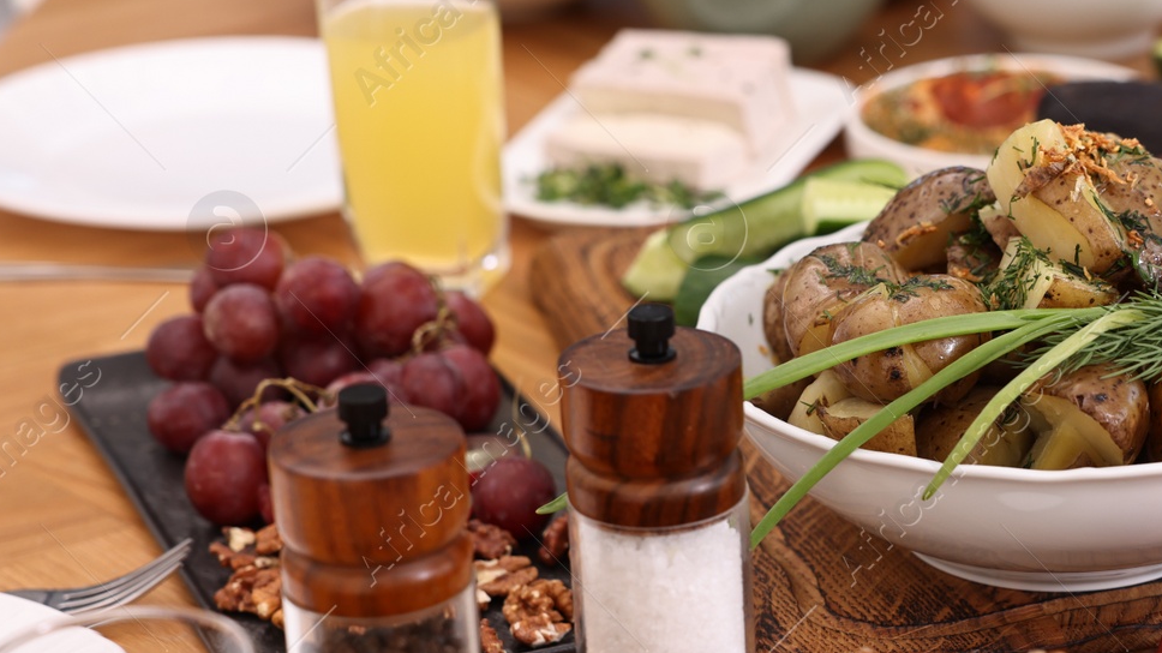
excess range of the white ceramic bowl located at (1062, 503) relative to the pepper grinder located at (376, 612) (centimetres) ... 10.9
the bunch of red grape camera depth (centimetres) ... 101.7
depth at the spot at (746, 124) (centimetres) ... 123.9
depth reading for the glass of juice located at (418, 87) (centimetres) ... 111.4
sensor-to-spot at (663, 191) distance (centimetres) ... 121.9
